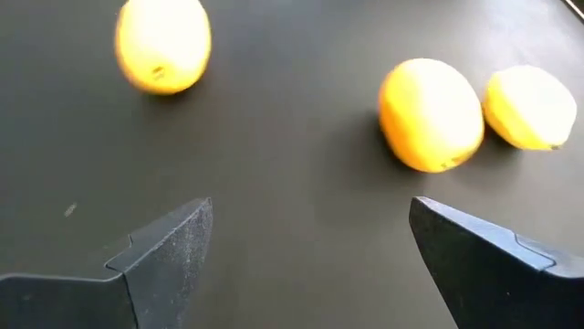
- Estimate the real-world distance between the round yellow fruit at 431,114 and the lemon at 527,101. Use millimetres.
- about 89 mm
